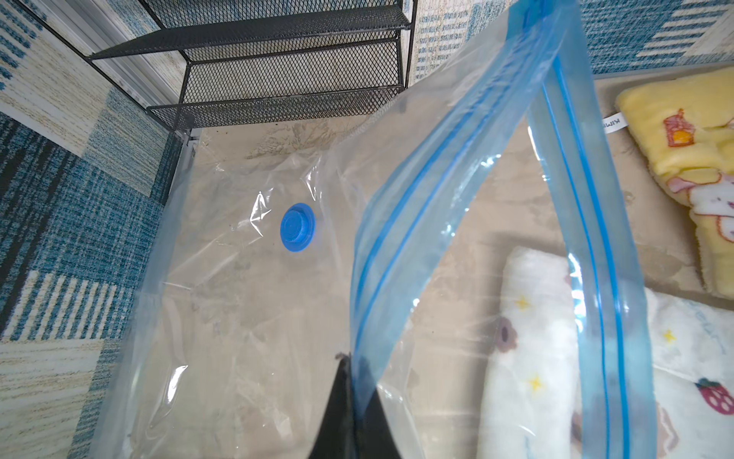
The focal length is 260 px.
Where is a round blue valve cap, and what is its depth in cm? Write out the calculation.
Pixel: (299, 218)
Edges: (297, 203), (297, 251)
Apparent size = 251 - 203 = 48 px
Actual size ≈ 6.3 cm
Depth = focal length · actual size / apparent size = 260 · 6.3 / 48 = 34.1 cm
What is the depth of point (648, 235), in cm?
30.2
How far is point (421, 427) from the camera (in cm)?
27.4
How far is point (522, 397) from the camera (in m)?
0.255
